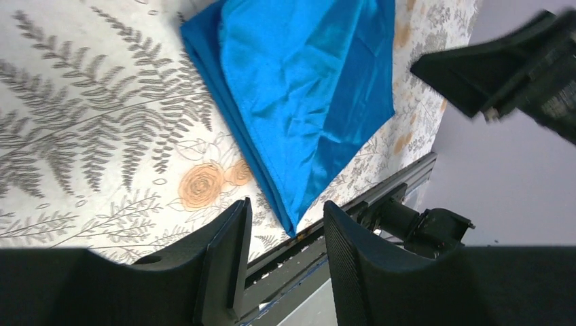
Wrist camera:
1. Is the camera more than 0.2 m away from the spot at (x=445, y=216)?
yes
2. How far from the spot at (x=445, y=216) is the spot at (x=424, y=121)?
0.195 m
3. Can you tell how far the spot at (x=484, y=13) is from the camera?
0.613 m
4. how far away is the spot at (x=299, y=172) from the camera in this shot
0.286 m
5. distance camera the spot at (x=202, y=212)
0.237 m
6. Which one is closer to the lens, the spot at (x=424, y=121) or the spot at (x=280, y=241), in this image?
the spot at (x=280, y=241)
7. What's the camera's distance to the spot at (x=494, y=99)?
0.256 m
